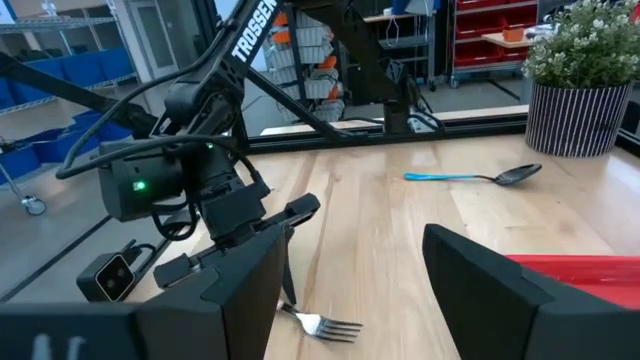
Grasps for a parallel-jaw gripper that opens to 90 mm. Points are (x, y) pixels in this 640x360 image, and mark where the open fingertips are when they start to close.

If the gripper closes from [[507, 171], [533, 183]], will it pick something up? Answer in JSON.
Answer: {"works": true}

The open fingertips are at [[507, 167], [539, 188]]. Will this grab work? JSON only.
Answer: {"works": true}

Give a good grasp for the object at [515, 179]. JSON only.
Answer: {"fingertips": [[501, 168], [539, 187]]}

